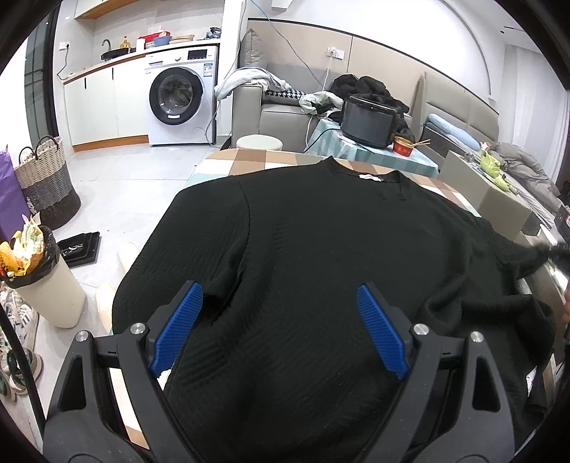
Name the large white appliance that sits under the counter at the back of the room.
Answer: a washing machine
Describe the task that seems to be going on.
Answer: spreading out or folding a black garment
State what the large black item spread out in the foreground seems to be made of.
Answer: fabric
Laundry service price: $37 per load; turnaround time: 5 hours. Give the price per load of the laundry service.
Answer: $37
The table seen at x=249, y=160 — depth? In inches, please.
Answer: 19.0 inches
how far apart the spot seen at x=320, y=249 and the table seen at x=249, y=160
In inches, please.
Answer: 12.2 inches
